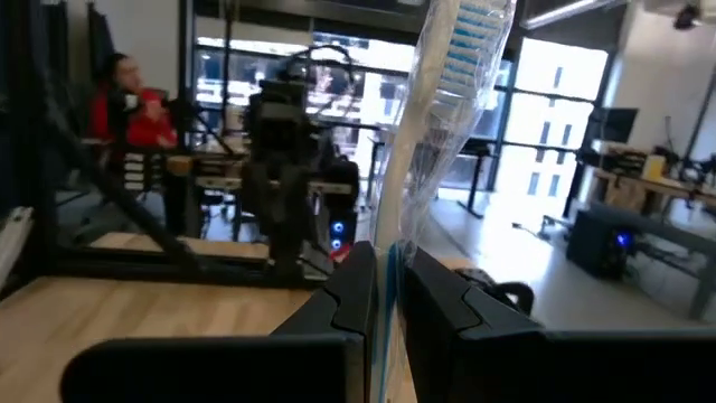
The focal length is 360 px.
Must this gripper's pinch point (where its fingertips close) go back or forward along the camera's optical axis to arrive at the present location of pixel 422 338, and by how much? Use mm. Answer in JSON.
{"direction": "back", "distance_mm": 32}

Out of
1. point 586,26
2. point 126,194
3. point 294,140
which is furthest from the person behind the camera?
point 586,26

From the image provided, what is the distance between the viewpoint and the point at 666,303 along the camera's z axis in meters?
2.567

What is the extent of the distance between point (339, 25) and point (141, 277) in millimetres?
4141

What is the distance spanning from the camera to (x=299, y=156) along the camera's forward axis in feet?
1.345

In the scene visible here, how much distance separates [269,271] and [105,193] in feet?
0.868

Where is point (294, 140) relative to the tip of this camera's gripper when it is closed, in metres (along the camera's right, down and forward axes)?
(-0.078, -0.083, 0.296)

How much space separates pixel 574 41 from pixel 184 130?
4578mm

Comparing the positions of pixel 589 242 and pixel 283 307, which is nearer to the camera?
pixel 283 307

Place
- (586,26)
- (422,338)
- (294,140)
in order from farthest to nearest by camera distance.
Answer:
(586,26)
(294,140)
(422,338)

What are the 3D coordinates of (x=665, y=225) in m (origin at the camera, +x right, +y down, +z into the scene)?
(2.302, 0.202, 2.682)

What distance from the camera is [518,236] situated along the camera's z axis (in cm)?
362.9

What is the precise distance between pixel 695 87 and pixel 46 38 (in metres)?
5.592

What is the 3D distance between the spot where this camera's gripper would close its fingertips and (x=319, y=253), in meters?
0.504

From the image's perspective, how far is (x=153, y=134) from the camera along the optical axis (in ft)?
5.339

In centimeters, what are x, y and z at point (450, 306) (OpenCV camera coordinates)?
(1.7, 2.0, 6.7)

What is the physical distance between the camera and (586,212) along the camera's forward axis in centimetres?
304.5

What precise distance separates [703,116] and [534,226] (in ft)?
5.416

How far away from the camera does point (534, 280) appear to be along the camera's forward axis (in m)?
2.676

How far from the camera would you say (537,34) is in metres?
4.296

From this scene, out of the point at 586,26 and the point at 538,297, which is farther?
the point at 586,26

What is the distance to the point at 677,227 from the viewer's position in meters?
2.637

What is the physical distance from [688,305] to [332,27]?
404.7 centimetres

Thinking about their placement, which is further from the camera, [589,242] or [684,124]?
[684,124]

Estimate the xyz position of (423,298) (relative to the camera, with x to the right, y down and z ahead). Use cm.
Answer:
(1.4, 2.0, 7.5)

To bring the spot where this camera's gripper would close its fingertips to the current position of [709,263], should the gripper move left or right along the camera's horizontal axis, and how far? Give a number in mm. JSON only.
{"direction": "right", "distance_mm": 2337}

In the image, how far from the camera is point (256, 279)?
0.583 metres
